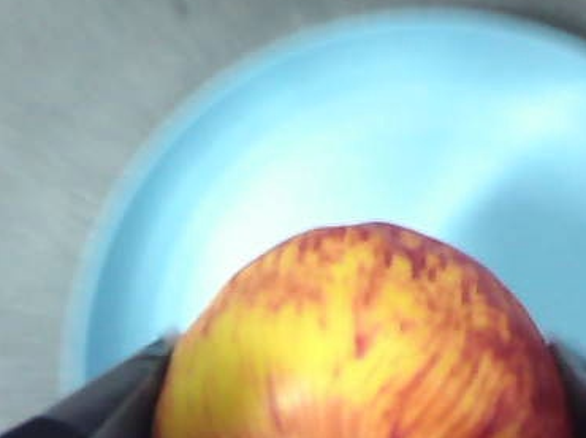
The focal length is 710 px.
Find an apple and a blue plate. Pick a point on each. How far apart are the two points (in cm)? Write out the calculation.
Apple: pixel (363, 386), depth ≈ 8.8 cm
Blue plate: pixel (490, 133), depth ≈ 21.5 cm
Gap in the image plane ≈ 6.0 cm
Depth gap = 21.5 − 8.8 = 12.7 cm
Total distance = √(gap in the image plane² + depth gap²) = √(6.0² + 12.7²) = 14.0 cm
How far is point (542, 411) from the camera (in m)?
0.096
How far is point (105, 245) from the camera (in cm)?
21.7
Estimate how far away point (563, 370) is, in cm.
11.7
